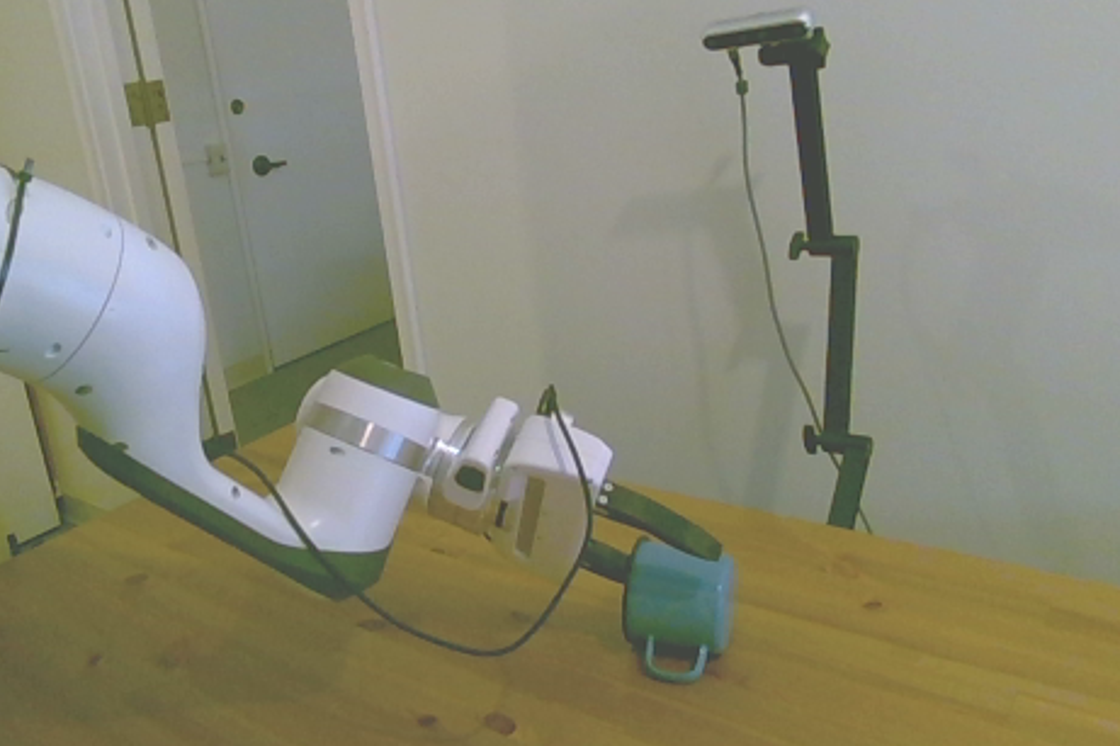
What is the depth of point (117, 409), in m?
0.561
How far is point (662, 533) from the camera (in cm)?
71.7
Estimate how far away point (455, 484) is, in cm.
74.8
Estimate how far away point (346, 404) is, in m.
0.693
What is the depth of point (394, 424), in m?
0.690
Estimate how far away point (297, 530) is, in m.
0.662
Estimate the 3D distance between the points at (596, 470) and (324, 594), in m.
0.214
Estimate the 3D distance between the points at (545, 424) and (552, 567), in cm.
16.8
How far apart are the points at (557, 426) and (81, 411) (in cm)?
33.6
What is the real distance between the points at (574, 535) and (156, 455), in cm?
34.3
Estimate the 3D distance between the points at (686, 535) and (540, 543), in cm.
13.1
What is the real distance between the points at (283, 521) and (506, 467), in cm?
16.9
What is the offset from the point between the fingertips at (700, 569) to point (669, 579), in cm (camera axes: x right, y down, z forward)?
-1.7, 1.7, 3.2
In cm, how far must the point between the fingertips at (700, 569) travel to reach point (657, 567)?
4.8
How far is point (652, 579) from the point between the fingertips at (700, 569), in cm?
4.8
